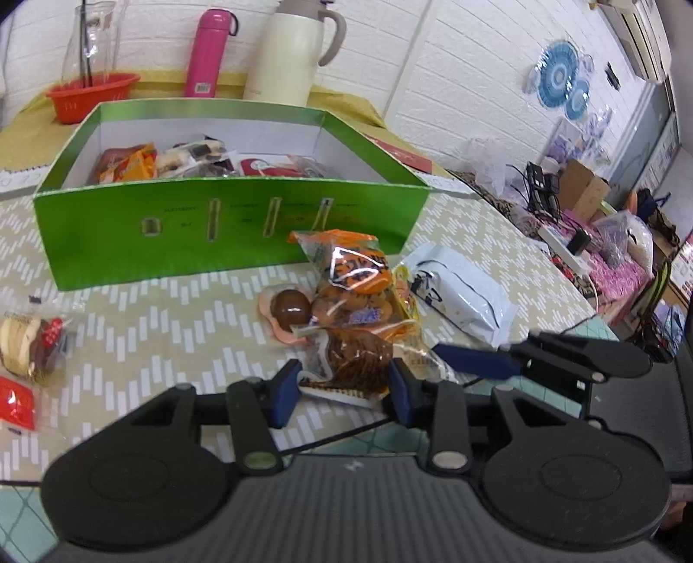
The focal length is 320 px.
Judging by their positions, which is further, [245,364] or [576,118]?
[576,118]

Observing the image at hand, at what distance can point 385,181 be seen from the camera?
0.290m

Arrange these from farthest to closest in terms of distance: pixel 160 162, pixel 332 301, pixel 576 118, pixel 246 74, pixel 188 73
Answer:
pixel 576 118, pixel 246 74, pixel 188 73, pixel 160 162, pixel 332 301

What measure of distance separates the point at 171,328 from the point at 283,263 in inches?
3.71

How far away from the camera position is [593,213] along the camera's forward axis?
1.268m

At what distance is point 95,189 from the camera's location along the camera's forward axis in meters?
0.116

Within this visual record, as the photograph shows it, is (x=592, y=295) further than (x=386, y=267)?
Yes

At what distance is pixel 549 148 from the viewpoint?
1.135 meters

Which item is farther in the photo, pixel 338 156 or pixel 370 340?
pixel 338 156

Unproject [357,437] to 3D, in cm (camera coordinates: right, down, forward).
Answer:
(0.0, 7.5, 15.1)

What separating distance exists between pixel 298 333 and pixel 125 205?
119 millimetres

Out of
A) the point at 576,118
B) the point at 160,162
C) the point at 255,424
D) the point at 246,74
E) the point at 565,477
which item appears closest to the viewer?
the point at 565,477

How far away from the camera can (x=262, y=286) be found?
205 millimetres

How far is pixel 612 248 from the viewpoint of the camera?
3.135 ft

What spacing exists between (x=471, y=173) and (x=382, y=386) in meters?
1.036

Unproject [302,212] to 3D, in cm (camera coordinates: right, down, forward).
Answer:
(-3.5, -4.8, 20.0)

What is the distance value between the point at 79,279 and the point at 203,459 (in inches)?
6.59

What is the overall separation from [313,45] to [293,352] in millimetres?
561

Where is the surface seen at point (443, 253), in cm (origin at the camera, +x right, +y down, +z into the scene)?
(7.2, -3.0, 26.4)

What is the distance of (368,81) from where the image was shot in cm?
66.9

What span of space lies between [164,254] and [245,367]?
0.277ft

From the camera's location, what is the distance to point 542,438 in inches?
2.38

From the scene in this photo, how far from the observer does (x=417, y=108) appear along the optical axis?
0.779m
